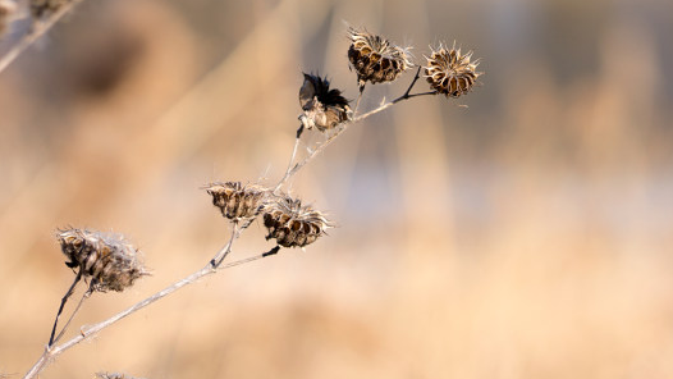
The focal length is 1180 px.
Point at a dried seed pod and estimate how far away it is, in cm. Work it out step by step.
Location: (101, 259)
Edges: (56, 236), (143, 275)
Size in pixels = √((143 − 56)² + (275 − 236)²) = 95 px
Physical size ≈ 2.1 cm
Distance = focal length × physical size ÷ size in pixels = 1180 × 2.1 ÷ 95 = 26.1 cm
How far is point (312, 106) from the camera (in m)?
0.282
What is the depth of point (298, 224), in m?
0.269
